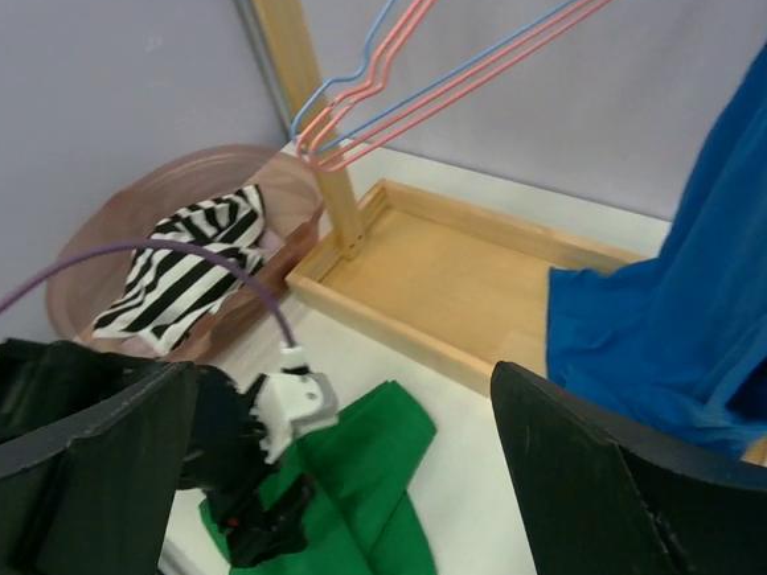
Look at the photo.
- fingers to the green garment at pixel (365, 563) how far
Measure in centimeters. Tell me briefly.
- I estimate 42 centimeters.
